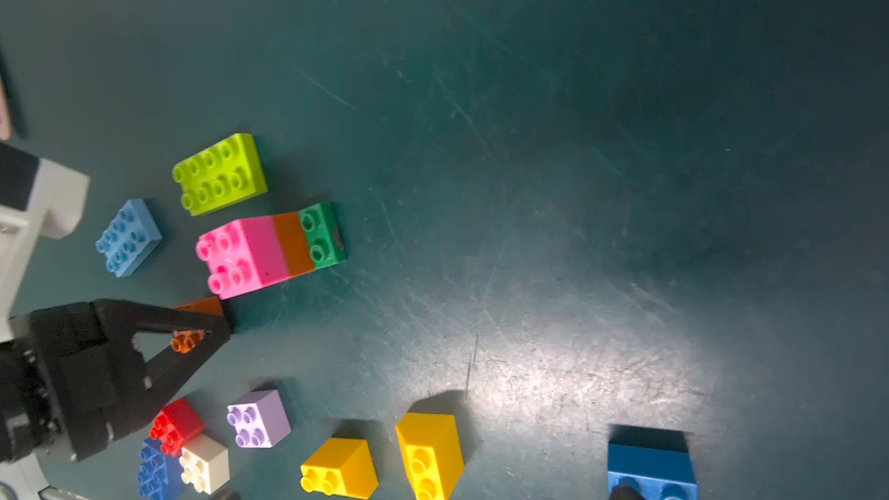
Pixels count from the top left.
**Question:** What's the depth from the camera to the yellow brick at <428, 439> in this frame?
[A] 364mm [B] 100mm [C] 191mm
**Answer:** [C] 191mm

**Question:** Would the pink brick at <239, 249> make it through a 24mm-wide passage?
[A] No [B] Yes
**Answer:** [A] No

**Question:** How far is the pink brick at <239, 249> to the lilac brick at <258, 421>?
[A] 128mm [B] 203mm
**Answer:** [A] 128mm

